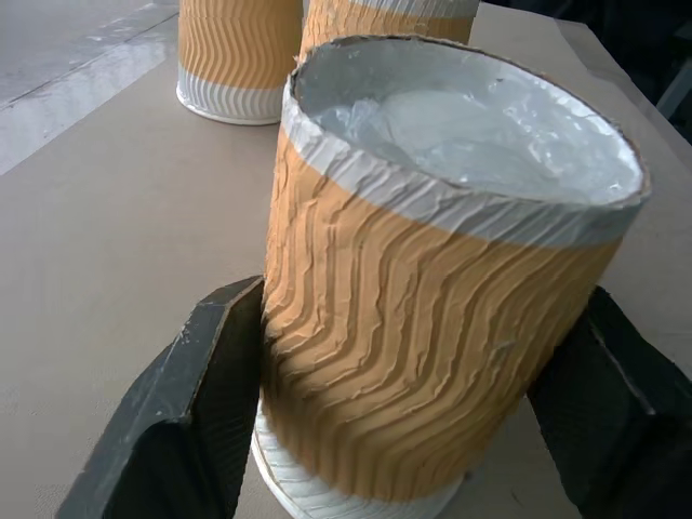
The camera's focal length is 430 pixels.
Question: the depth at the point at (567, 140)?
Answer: About 78 mm.

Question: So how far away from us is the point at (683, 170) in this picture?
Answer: About 261 mm.

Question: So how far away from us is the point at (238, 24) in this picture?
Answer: About 190 mm.

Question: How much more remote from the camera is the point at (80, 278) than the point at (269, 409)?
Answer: About 46 mm.

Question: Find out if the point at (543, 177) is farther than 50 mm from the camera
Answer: Yes.

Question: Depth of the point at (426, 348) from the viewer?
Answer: About 60 mm.

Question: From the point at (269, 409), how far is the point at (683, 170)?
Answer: About 298 mm.

